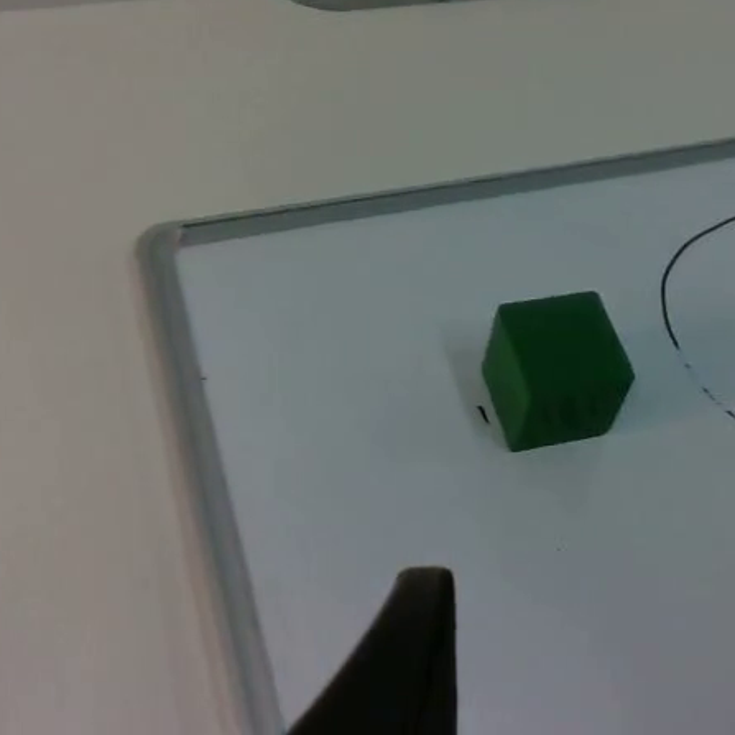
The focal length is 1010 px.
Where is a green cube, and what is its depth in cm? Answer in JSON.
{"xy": [558, 369], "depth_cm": 42.4}
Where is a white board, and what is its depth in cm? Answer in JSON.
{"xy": [663, 579], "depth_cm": 43.3}
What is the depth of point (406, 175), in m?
0.565
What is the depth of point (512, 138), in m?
0.597
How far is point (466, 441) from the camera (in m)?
0.461
